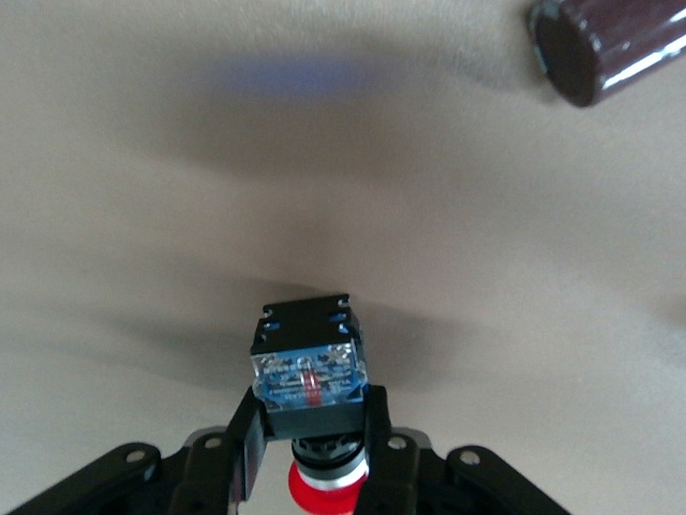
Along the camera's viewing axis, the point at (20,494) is 20.7 cm out.
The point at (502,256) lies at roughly 14.6 cm from the camera.
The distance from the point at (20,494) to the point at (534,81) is 29.0 cm.
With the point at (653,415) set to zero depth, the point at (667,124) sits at -5.4 cm.
